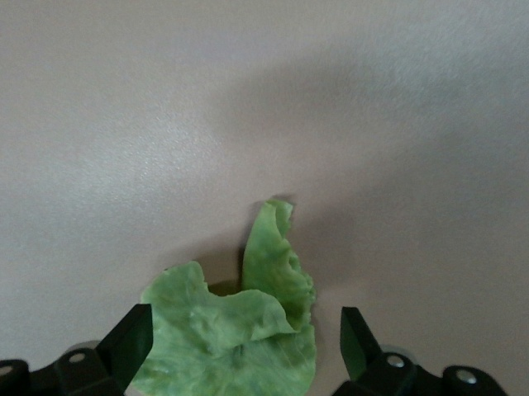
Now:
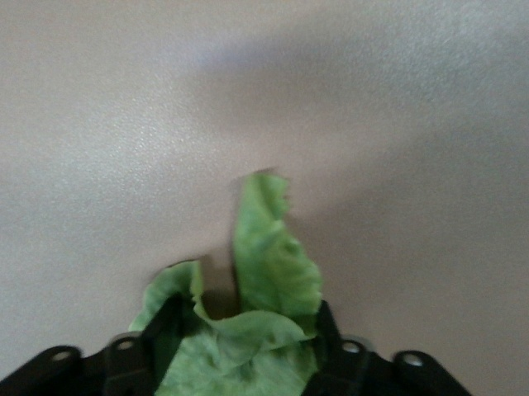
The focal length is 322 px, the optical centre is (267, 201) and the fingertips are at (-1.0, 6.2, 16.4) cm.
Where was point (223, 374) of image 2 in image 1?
[216, 357]
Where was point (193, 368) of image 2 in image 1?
[190, 356]
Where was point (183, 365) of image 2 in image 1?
[182, 353]
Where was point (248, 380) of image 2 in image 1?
[236, 367]
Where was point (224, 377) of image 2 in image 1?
[216, 361]
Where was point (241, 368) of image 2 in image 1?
[233, 354]
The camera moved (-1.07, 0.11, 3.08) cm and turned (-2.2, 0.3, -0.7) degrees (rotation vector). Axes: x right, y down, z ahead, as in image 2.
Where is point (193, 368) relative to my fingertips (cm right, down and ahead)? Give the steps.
Same point in image 1: (190, 356)
Lens distortion: small
With the camera's turn undone = (190, 356) rotated by (2.2, -0.3, 0.7) degrees = (188, 340)
Shift in y = 340 - 368 = -28 px
Pixels from centre = 340 - 201 = 139 px
Depth = (focal length · move down - pixels from centre · move ahead) / shift = (322 · 0.11 - 139 · 3.08) / (-28) = (35.42 - 428.12) / (-28) = -392.7 / (-28) = 14.0 cm
Right of the camera = (x - centre x) · depth / focal length = (193 - 267) · 14.0 / 322 = -3.2 cm
Down from the camera = (y - centre y) · depth / focal length = (368 - 201) · 14.0 / 322 = 7.3 cm
From the fingertips = (right, down, depth) - fingertips = (-3.2, 7.3, 14.0) - (-1.0, 6.2, 16.4) = (-2.2, 1.1, -2.4) cm
Between the fingers? maybe
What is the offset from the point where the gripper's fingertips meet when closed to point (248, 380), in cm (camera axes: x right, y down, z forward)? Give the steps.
Same point in image 1: (236, 367)
Lens distortion: small
With the camera's turn undone = (236, 367) rotated by (2.2, -0.3, 0.7) degrees = (233, 351)
Shift in y = 351 - 380 = -29 px
Pixels from centre = 351 - 201 = 150 px
Depth = (focal length · move down - pixels from centre · move ahead) / shift = (322 · 0.11 - 150 · 3.08) / (-29) = (35.42 - 462) / (-29) = -426.58 / (-29) = 14.7 cm
Right of the camera = (x - centre x) · depth / focal length = (248 - 267) · 14.7 / 322 = -0.9 cm
Down from the camera = (y - centre y) · depth / focal length = (380 - 201) · 14.7 / 322 = 8.2 cm
From the fingertips = (right, down, depth) - fingertips = (-0.9, 8.2, 14.7) - (-1.0, 6.2, 16.4) = (0.1, 2.0, -1.7) cm
Between the fingers? no
